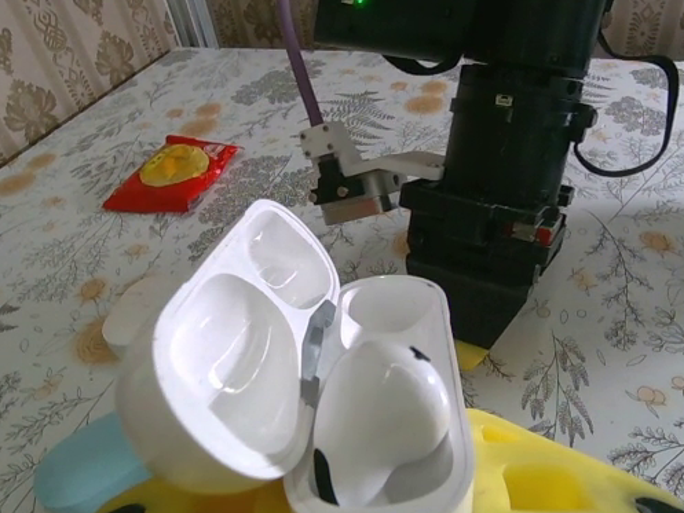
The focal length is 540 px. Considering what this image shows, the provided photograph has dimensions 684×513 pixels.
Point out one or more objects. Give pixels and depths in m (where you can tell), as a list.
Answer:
- lid [230, 355]: 0.078 m
- white charging case [388, 501]

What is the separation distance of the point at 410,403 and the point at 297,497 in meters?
0.019

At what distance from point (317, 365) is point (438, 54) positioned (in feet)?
0.572

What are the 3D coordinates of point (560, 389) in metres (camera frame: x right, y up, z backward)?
(0.118, -0.072, -0.282)

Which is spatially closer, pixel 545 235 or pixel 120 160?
pixel 545 235

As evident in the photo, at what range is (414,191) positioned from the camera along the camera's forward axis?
0.754 ft

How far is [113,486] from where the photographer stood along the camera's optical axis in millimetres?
260

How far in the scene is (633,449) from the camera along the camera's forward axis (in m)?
0.253

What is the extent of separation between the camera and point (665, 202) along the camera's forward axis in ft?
1.247

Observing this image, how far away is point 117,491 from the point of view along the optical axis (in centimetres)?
26.3

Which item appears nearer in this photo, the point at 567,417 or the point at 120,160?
the point at 567,417

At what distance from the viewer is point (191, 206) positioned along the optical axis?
0.464 m

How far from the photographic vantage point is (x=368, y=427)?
2.89 inches

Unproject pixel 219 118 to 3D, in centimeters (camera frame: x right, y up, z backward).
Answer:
(-13.1, 14.9, -58.4)

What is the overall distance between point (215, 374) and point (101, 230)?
1.395ft

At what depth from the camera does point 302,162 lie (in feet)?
1.616

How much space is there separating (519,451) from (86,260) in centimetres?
41.6

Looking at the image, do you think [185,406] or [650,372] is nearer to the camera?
[185,406]
